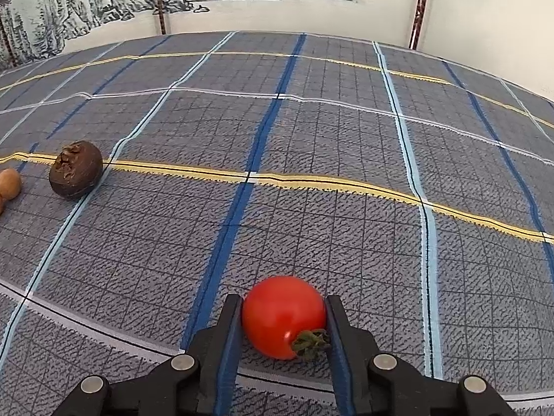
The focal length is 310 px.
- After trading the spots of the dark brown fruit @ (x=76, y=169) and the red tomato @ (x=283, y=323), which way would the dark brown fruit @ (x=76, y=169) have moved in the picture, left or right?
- Right
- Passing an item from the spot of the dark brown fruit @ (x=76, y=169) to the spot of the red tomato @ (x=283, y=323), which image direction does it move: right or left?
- Right
